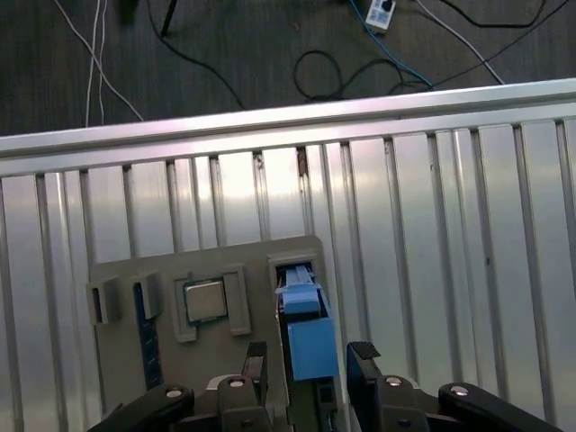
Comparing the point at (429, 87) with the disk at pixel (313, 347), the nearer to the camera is the disk at pixel (313, 347).
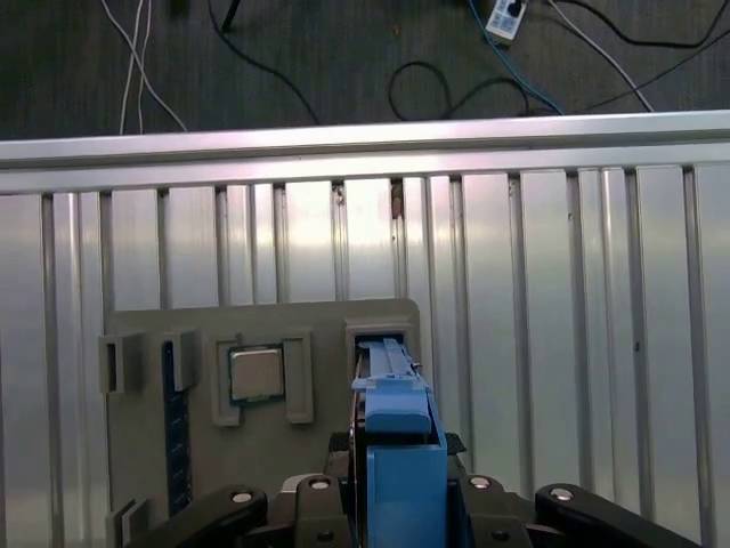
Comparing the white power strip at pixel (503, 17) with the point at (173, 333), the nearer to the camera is the point at (173, 333).
